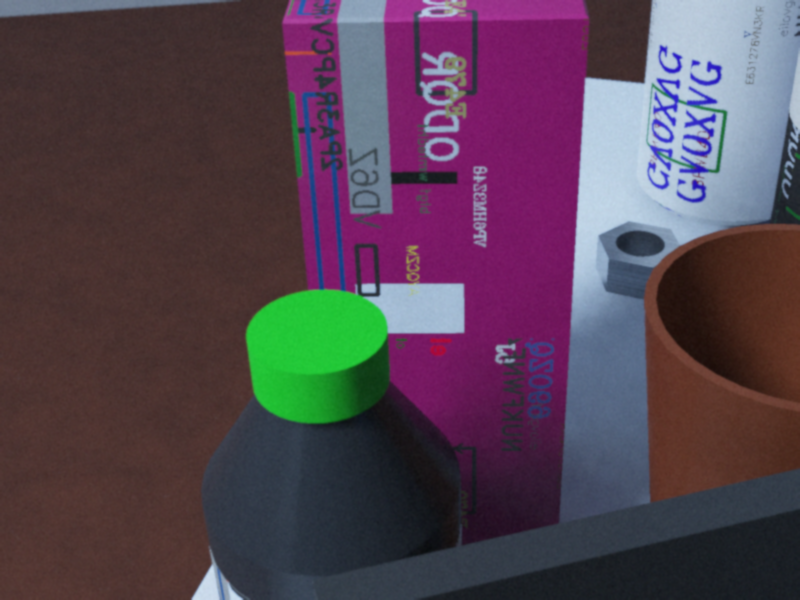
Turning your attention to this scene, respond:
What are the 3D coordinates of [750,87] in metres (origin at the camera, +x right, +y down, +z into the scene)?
(0.147, -0.089, 0.494)

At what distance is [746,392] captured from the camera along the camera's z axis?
267 mm

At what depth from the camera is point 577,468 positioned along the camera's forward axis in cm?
41.3

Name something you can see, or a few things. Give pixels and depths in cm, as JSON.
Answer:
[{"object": "box", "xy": [453, 216], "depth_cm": 29.3}, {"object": "bottle", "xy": [324, 457], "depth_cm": 24.8}]

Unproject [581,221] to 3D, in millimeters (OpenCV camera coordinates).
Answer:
(84, -36, 547)

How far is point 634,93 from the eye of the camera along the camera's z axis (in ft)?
2.152

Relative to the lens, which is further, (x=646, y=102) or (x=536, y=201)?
(x=646, y=102)

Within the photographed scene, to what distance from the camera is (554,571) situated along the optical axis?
220mm

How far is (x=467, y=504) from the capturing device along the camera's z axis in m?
0.350

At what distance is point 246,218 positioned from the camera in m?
2.001

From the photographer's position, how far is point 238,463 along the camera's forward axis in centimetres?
25.8

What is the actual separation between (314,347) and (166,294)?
1616 mm

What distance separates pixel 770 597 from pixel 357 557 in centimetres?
8.6

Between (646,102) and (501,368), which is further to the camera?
(646,102)

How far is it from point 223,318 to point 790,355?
147.4 centimetres

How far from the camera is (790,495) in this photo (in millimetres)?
233

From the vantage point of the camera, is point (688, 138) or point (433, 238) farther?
point (688, 138)

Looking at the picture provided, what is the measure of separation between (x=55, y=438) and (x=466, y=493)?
1.306 metres
